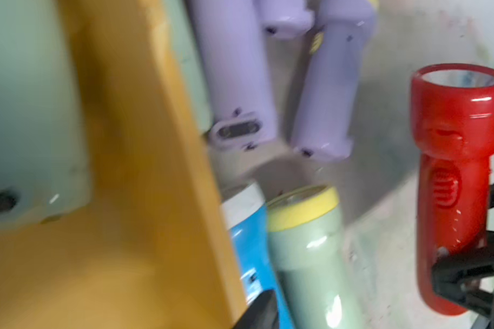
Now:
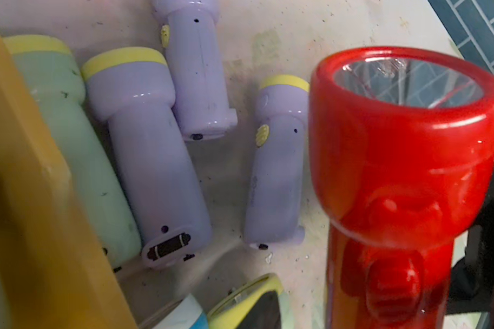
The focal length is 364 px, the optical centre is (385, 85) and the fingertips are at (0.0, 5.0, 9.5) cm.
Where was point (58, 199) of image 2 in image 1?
[157, 42]
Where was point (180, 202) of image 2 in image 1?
[253, 88]
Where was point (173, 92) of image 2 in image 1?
out of view
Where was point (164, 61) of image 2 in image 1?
out of view
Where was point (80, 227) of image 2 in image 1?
[174, 76]
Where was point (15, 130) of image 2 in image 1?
out of view
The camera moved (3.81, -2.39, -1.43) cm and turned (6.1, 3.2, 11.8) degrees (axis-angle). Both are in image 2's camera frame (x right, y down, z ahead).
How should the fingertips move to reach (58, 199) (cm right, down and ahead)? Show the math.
In image 1: (157, 42)
Lens distortion: small
With the camera's turn undone = (157, 42) rotated by (-6.1, -3.2, -11.8) degrees = (128, 131)
Shift in x = 128 - 58 = 70 px
Pixels from centre = 128 - 385 = -257 px
Depth = (focal length × move right - pixels from centre × move ahead) / shift = (364 × 3.81 - (-257) × (-1.43)) / 70 = (1386.84 - 367.51) / 70 = 1019.33 / 70 = 14.6 cm
Right of the camera ≈ -13.1 cm
Down from the camera ≈ 4.2 cm
Offset = (right, down, depth) - fingertips = (-13.1, 4.2, 14.6) - (0.0, 5.0, 9.5) = (-13.1, -0.8, 5.1) cm
Would the fingertips close on that exact spot? no
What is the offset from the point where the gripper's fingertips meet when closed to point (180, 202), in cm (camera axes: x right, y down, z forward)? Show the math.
In image 1: (253, 88)
Lens distortion: small
With the camera's turn undone = (253, 88) rotated by (-6.1, -3.2, -11.8) degrees = (236, 157)
Shift in x = 236 - 180 = 56 px
Pixels from centre = 236 - 385 = -149 px
Depth = (focal length × move right - pixels from centre × move ahead) / shift = (364 × 3.81 - (-149) × (-1.43)) / 56 = (1386.84 - 213.07) / 56 = 1173.77 / 56 = 21.0 cm
Right of the camera ≈ -11.8 cm
Down from the camera ≈ 6.3 cm
Offset = (right, down, depth) - fingertips = (-11.8, 6.3, 21.0) - (0.0, 5.0, 9.5) = (-11.8, 1.3, 11.5) cm
Would the fingertips close on that exact spot? no
